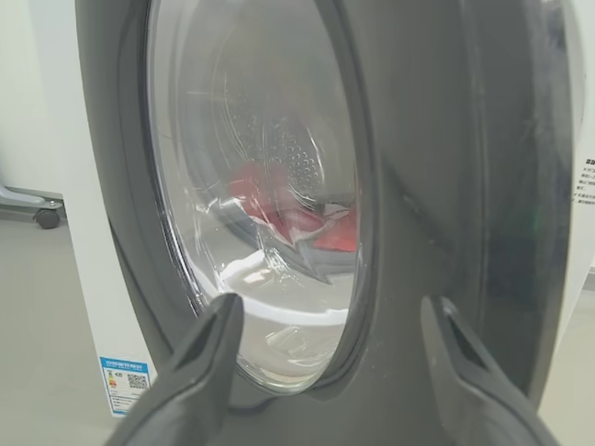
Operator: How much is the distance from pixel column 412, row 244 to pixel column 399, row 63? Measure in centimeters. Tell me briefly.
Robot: Around 4.6 cm.
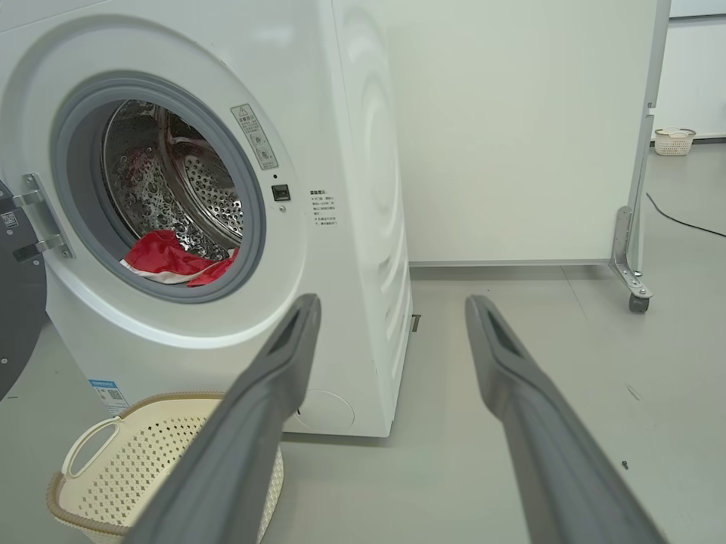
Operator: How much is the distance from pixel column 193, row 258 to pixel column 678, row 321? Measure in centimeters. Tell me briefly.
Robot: Around 100.6 cm.
